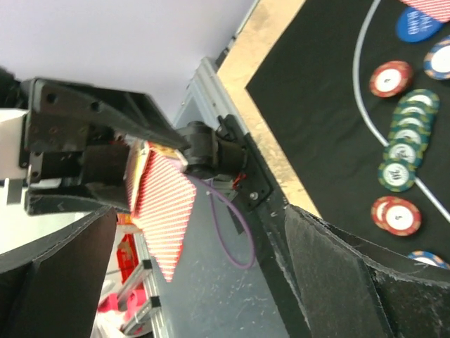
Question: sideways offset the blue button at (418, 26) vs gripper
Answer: Looks like 0.25m to the right.

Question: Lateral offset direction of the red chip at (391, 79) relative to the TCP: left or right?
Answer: Right, judging by the image.

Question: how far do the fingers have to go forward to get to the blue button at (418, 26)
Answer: 0.28m in the pointing direction.

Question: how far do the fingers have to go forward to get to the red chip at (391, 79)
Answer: Roughly 0.24m.

